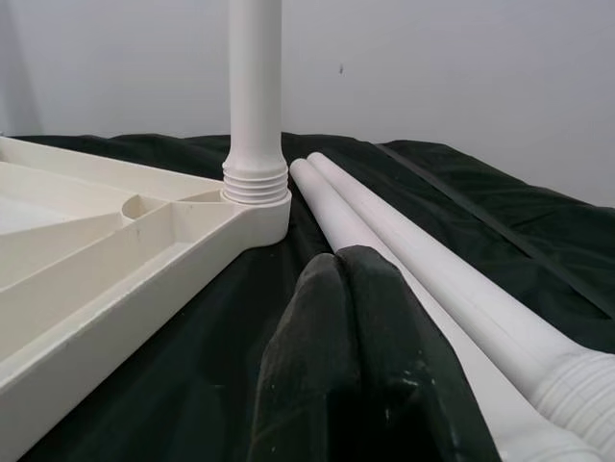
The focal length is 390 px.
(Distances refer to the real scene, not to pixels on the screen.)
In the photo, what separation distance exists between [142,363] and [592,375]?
0.189 metres

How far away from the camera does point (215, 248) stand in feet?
0.791

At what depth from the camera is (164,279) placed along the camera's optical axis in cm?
19.4

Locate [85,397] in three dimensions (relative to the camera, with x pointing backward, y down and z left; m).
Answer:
(-0.163, 0.074, 0.095)

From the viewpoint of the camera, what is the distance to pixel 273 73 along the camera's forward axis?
24.7 cm

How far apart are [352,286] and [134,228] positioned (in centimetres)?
20.3

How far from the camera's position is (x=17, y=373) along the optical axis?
131 millimetres

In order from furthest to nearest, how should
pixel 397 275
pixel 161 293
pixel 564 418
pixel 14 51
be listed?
pixel 14 51 > pixel 161 293 > pixel 564 418 > pixel 397 275

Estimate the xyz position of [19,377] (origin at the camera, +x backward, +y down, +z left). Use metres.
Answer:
(-0.130, 0.051, 0.097)

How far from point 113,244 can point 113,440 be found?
0.372 ft

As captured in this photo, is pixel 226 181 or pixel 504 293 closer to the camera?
pixel 504 293

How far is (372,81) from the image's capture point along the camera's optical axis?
22.44 inches

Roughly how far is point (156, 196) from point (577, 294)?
31.9 centimetres

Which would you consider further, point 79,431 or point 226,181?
point 226,181

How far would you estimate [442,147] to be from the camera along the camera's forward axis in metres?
0.586

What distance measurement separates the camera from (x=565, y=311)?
9.73 inches

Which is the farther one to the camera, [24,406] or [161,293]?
[161,293]

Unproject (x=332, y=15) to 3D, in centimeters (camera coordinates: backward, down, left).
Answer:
(-52.8, -28.6, -3.2)

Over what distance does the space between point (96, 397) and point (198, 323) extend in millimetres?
60

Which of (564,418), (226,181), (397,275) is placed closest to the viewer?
(397,275)

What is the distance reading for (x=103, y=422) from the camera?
156 mm

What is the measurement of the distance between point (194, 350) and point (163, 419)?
0.039 m

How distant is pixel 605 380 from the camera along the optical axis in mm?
137
